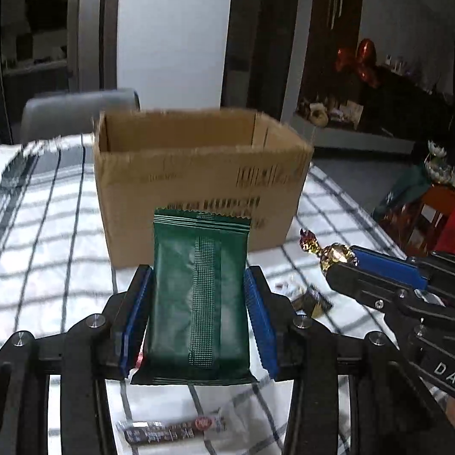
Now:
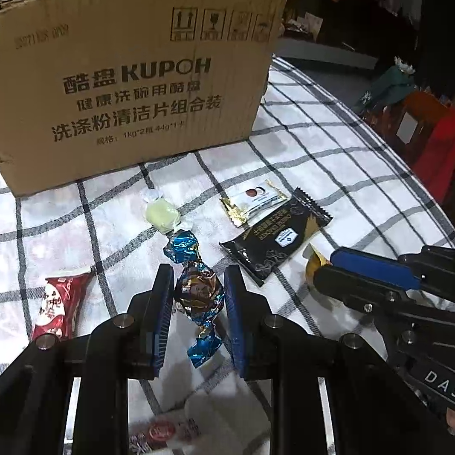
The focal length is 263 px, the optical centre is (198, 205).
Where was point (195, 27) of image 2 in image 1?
[252, 178]
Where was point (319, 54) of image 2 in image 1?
[359, 142]
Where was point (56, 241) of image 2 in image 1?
hidden
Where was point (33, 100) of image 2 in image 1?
[145, 213]
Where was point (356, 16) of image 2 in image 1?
[393, 100]
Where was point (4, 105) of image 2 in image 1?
[125, 212]
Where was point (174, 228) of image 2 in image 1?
hidden
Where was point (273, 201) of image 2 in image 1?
[293, 292]
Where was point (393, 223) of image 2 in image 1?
hidden
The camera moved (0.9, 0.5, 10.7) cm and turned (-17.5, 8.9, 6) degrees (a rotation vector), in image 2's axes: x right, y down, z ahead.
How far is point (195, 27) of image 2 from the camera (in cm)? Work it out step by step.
In image 1: (252, 178)
Lens distortion: too large to triangulate
Depth by eye ~ 14.2 cm
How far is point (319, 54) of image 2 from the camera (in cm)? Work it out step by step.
In image 1: (359, 142)
Lens distortion: too large to triangulate
Depth by eye ~ 211.2 cm
